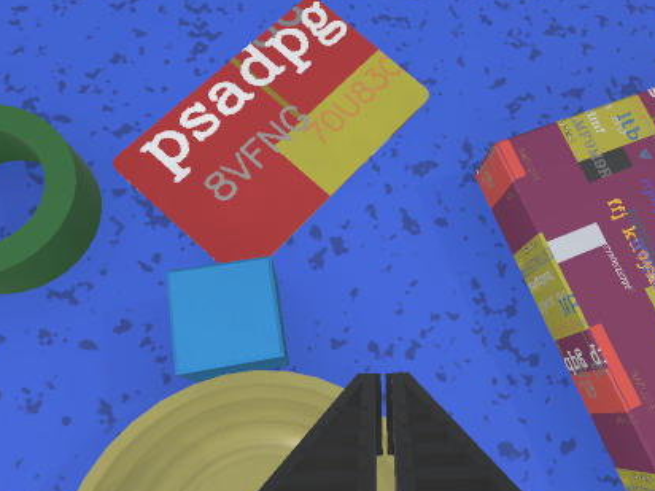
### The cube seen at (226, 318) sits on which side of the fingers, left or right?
It's left for the cube seen at (226, 318).

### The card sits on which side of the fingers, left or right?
It's left for the card.

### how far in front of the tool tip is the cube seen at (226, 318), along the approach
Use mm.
32 mm or so.

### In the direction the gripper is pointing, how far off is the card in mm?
The card is 89 mm ahead.

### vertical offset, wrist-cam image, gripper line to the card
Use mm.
Moving 31 mm up aligns it.

